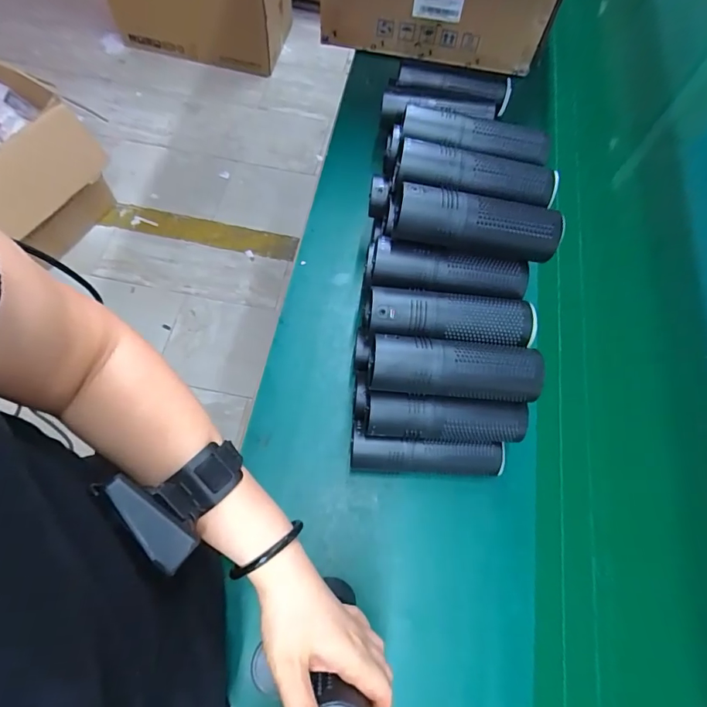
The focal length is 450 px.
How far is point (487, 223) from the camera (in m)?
0.432
